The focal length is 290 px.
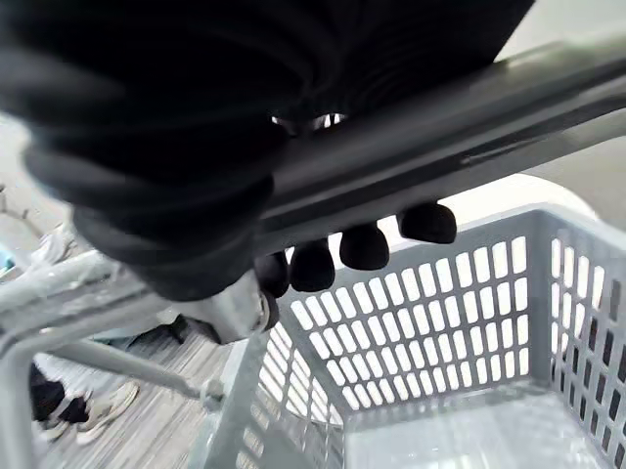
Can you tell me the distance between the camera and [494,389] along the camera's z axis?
1.027 ft

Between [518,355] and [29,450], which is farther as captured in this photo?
[518,355]

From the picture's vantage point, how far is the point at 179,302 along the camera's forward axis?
0.073 meters

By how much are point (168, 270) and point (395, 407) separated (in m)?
0.351

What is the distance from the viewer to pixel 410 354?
0.306 metres

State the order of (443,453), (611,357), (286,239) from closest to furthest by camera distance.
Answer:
(286,239) → (611,357) → (443,453)

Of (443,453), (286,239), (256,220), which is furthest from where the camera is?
(443,453)

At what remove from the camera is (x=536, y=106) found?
7.0 centimetres

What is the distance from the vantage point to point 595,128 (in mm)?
77

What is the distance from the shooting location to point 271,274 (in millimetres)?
117

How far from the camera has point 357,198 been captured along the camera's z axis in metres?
0.082

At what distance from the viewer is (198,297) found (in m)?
0.071

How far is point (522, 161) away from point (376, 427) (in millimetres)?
334

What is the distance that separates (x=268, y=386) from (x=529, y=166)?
0.233 metres

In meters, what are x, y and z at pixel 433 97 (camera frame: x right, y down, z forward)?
(0.031, -0.036, 0.071)

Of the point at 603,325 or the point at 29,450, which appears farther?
the point at 603,325

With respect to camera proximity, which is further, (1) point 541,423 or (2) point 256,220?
(1) point 541,423

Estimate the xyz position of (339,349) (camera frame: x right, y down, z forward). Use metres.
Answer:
(0.037, 0.112, 0.319)

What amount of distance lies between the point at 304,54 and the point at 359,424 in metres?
0.375

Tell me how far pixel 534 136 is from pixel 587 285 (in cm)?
20.0

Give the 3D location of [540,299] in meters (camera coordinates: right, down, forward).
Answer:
(0.203, 0.046, 0.255)

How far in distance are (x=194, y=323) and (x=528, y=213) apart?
0.829 ft

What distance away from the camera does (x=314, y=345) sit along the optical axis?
0.303 meters
